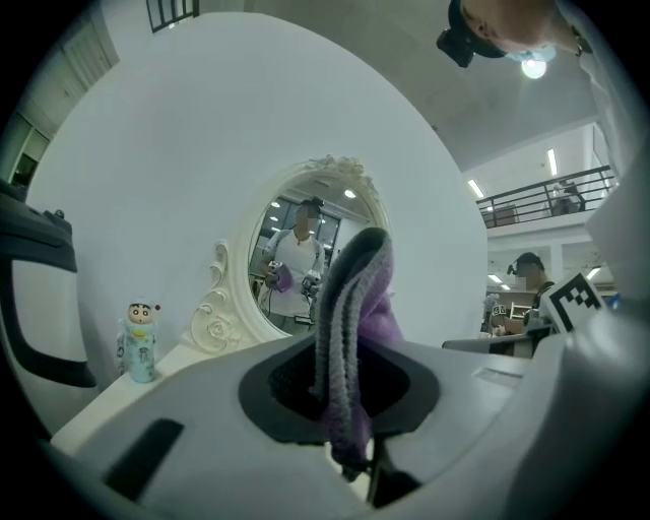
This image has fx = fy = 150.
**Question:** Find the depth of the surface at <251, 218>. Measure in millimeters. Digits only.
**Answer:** 407

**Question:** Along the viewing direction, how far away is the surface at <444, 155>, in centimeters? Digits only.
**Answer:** 94

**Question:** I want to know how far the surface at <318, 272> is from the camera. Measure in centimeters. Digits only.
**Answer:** 52

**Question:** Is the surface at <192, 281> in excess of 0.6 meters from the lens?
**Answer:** no

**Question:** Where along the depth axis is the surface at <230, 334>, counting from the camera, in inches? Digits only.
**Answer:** 14

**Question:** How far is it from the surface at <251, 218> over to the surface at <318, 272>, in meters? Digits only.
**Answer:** 0.27

